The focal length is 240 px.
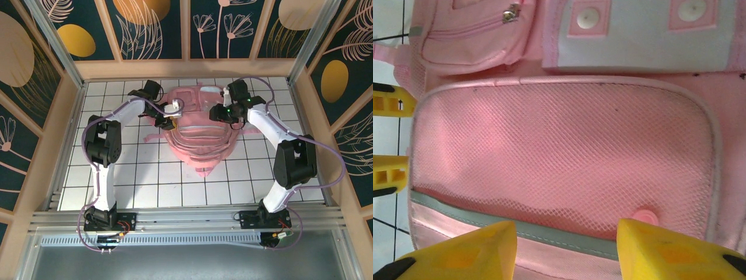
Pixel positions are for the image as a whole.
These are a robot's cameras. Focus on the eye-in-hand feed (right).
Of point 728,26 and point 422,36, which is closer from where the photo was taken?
point 728,26

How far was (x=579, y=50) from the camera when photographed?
158 millimetres

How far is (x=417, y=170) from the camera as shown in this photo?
0.642 ft

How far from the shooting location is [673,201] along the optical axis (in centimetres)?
12.5

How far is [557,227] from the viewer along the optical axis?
14.4 centimetres

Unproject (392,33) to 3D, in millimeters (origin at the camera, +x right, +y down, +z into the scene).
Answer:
(-264, -168, 376)

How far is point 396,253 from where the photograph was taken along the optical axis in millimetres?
376

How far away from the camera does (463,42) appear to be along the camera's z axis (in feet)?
0.668

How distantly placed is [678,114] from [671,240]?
3.14 inches

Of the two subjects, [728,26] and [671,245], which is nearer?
[671,245]

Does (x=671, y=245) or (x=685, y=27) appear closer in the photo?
(x=671, y=245)

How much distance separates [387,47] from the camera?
0.382m

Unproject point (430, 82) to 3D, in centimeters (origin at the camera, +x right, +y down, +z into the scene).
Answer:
(-12.6, -5.6, 23.1)

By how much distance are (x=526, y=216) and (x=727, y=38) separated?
0.501ft

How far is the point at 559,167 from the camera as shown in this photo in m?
0.145

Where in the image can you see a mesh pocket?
(560, 153)

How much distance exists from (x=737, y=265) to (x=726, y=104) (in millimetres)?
99

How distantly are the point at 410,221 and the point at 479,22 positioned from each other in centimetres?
17.4
